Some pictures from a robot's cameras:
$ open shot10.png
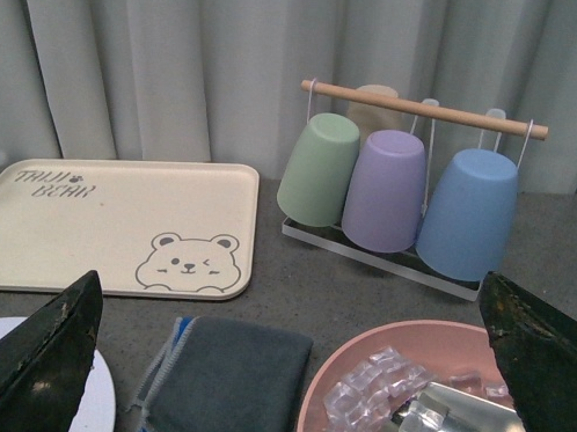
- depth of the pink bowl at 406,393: 29.4 cm.
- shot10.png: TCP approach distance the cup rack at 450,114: 36.2 cm.
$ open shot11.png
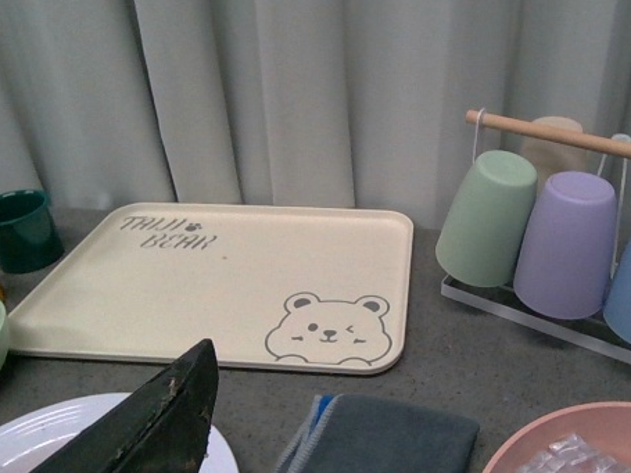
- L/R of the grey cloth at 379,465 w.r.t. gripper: Left.
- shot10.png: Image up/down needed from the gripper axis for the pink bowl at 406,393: Down.
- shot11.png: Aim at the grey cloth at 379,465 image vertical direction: Down.
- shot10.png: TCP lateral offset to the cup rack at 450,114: Right by 20.0 cm.
